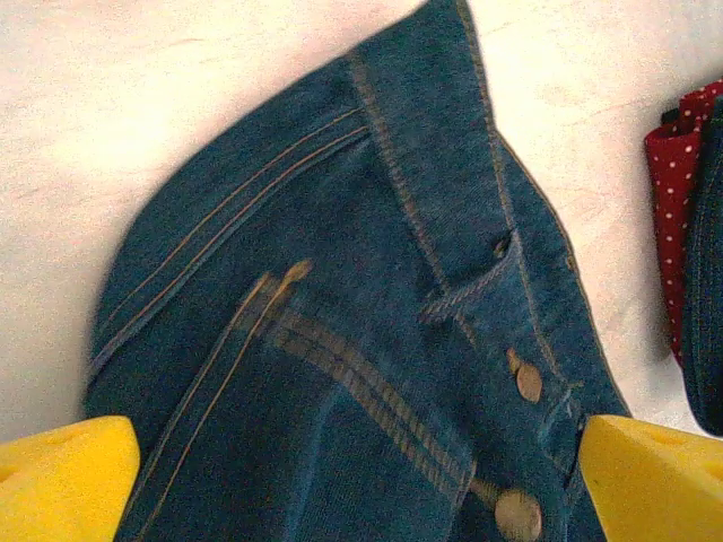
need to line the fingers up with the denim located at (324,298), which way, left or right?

Left.

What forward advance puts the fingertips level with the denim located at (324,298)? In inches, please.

Roughly 2.8 inches.

